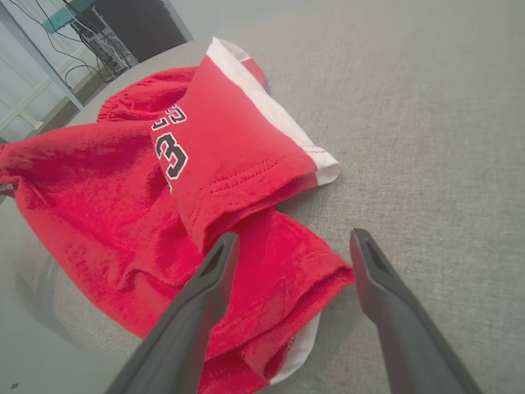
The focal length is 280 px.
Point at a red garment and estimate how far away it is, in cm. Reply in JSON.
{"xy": [128, 232], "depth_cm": 18.0}
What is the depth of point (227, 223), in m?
0.13
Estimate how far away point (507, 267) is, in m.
0.10
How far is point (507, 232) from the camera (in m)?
0.11
